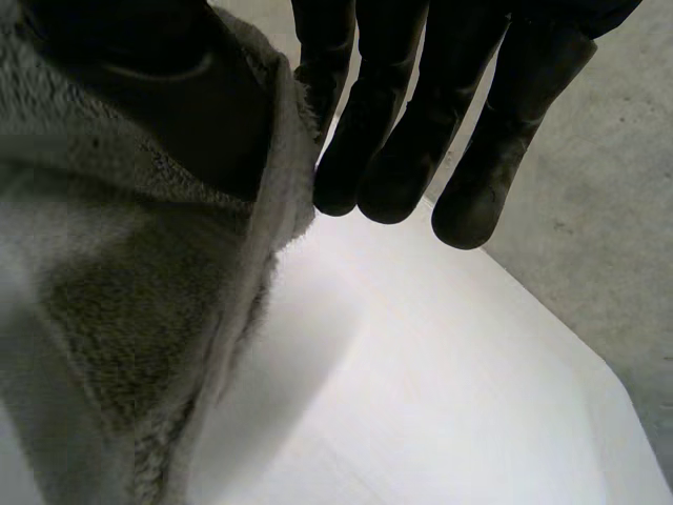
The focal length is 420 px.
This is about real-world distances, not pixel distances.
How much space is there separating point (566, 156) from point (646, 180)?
11.0 cm

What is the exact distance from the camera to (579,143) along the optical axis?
1.962 ft

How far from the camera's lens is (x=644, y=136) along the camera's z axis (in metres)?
0.57

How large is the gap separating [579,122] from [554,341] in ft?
1.03

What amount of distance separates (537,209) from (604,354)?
0.859ft

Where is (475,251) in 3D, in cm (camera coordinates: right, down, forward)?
(22.9, 0.5, 66.3)

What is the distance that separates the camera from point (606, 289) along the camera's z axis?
63.9 centimetres

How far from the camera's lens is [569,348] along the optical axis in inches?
23.51

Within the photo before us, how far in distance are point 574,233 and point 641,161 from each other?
130 millimetres

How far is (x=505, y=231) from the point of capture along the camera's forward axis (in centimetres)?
67.2

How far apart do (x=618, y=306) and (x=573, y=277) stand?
0.08 metres

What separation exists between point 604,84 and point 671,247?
0.831 feet

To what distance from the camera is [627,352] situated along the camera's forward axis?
2.141ft

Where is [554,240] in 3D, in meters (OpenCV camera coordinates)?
(0.348, -0.014, 0.647)

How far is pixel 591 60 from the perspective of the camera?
0.57 metres

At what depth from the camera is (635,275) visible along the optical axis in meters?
0.62

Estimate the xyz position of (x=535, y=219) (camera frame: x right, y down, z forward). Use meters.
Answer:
(0.319, -0.047, 0.649)

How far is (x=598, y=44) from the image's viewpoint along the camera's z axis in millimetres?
557
